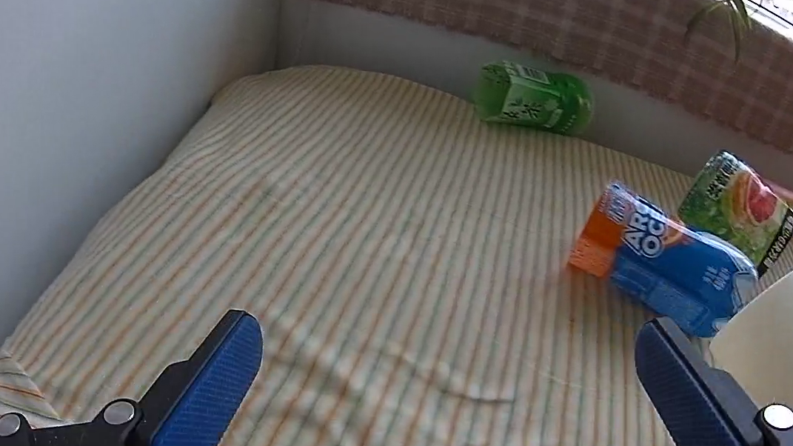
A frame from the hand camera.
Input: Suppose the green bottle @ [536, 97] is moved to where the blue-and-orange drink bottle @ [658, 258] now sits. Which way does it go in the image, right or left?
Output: right
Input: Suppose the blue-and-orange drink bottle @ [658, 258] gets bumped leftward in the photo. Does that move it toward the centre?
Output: yes
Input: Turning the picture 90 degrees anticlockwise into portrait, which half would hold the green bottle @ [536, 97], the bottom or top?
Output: top
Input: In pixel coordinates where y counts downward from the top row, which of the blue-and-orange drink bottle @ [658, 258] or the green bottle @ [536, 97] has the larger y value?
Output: the blue-and-orange drink bottle
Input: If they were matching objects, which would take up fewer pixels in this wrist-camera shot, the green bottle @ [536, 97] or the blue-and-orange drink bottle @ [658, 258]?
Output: the green bottle
